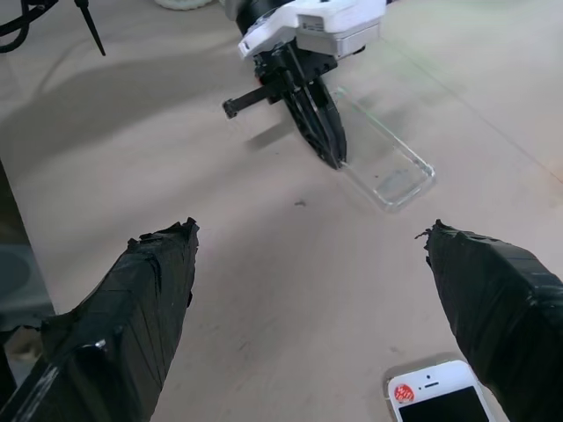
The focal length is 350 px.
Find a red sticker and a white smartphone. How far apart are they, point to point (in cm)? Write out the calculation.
Red sticker: at (403, 393), depth ~ 20.0 cm
White smartphone: at (441, 393), depth ~ 19.9 cm
Difference across the image ~ 2.2 cm
Depth difference = 20.0 - 19.9 = 0.1 cm
Straight-line distance = sqrt(difference across the image**2 + depth difference**2) = sqrt(2.2**2 + 0.1**2) = 2.2 cm
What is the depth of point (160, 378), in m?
0.08
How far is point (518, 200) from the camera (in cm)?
26.9
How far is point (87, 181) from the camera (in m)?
0.27
